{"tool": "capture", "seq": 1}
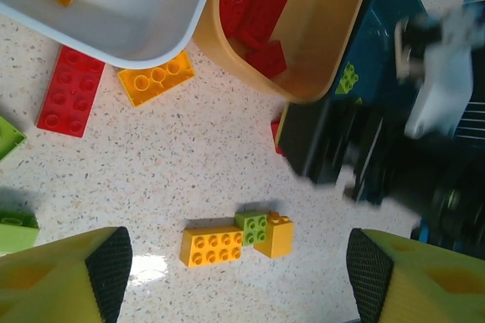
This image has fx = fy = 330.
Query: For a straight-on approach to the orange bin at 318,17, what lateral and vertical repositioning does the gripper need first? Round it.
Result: Right: 9 cm; up: 1 cm
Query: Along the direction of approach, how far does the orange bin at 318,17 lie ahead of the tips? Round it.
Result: 34 cm
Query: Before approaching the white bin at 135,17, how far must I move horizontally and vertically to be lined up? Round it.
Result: Left: 9 cm; up: 3 cm
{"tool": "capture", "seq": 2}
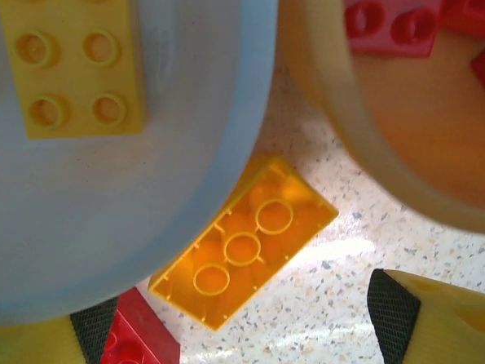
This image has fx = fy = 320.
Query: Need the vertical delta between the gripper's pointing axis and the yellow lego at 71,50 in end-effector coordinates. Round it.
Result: Up: 6 cm
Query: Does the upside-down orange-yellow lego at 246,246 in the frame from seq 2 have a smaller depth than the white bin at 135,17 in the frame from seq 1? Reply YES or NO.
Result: YES
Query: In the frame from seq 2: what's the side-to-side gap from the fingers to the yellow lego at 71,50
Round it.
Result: Left: 5 cm
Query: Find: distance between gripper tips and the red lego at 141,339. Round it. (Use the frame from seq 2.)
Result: 5 cm
